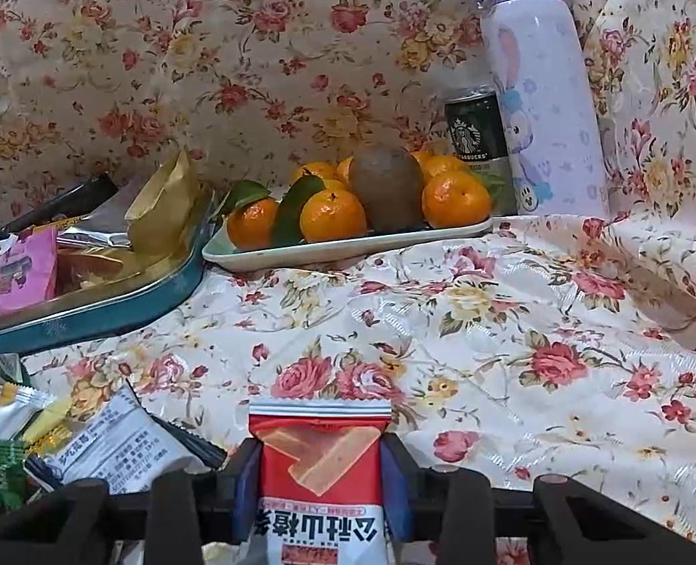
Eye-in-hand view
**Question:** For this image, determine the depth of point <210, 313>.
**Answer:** Along the camera's viewing axis, point <210, 313> is 11.0 in out.

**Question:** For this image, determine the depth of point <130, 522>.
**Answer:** Along the camera's viewing axis, point <130, 522> is 3.0 in out.

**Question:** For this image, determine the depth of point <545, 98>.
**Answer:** Along the camera's viewing axis, point <545, 98> is 10.7 in out.

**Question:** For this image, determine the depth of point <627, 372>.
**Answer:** Along the camera's viewing axis, point <627, 372> is 6.8 in out.

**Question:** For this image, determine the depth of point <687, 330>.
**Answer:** Along the camera's viewing axis, point <687, 330> is 7.4 in out.

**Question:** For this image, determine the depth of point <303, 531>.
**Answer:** Along the camera's viewing axis, point <303, 531> is 4.6 in out.

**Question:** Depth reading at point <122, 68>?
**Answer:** From where the picture was taken, point <122, 68> is about 13.8 in away.

